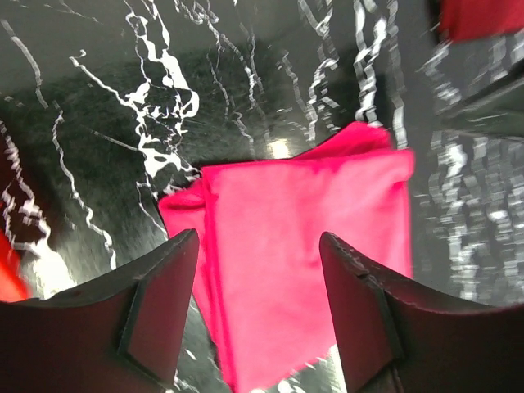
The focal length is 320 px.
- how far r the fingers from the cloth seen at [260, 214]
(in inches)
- Distance from the claw tips to the cloth seen at [260, 214] is estimated at 4.6 inches.
